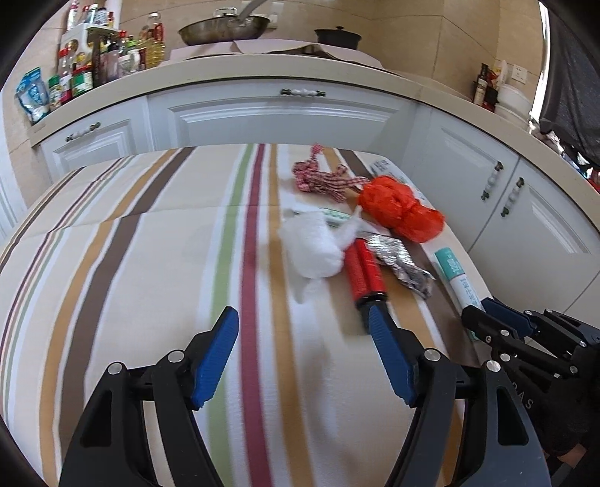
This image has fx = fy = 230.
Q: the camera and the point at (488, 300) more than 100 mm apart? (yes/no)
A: Yes
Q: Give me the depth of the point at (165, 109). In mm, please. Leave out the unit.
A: 403
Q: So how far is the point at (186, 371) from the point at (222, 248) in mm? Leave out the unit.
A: 127
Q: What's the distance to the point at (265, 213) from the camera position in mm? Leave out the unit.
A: 221
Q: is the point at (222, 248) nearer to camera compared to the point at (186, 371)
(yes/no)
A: No
